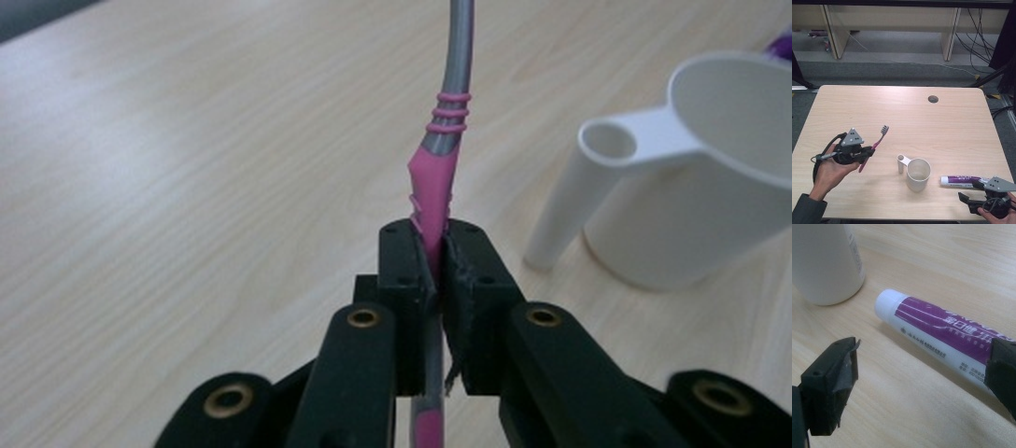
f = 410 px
is the camera less than 0.2m away from the handle seen at (x=432, y=191)
True or false?
true
Range to the surface at (x=321, y=30), in meters? Number only.
0.350
Estimate how far the surface at (x=372, y=188) lies from the handle seen at (x=432, y=191) in the physical scene. I need it in meters. Number only.
0.172
